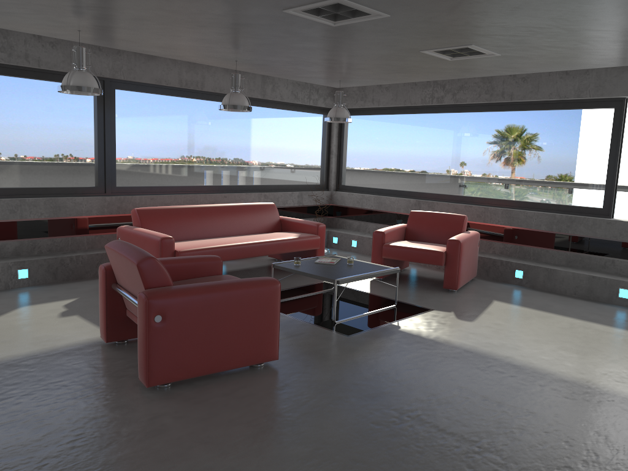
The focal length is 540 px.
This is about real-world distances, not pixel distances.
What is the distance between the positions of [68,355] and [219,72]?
505 cm

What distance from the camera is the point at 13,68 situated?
6116 mm

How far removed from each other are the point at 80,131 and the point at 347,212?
4.71m

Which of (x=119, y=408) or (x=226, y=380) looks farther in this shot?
(x=226, y=380)

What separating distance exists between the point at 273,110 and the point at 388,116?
1.96 metres

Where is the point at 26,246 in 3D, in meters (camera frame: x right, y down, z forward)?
(-3.37, 0.13, 6.39)

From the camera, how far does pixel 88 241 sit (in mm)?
6897

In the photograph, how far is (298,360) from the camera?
427cm

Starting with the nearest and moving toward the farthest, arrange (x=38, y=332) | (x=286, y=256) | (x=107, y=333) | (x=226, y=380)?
(x=226, y=380), (x=107, y=333), (x=38, y=332), (x=286, y=256)

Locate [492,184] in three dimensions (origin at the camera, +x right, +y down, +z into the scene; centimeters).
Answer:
(264, -76, 802)

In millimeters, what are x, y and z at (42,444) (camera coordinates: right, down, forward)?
(-1461, 1122, 2921)

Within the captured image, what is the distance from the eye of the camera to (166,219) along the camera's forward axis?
672cm

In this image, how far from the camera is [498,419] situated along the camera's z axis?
342cm

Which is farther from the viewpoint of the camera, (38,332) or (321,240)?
(321,240)

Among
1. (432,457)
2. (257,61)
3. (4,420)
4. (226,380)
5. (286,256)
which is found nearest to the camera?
(432,457)

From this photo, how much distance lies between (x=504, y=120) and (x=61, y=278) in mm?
6273

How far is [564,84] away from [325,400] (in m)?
5.58

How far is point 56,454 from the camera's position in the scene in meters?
2.83

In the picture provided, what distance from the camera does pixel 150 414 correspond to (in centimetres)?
329

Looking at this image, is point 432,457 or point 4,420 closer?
point 432,457

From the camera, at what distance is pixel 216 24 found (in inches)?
179

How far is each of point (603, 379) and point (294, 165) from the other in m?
6.35

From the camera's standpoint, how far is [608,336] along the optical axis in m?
5.20
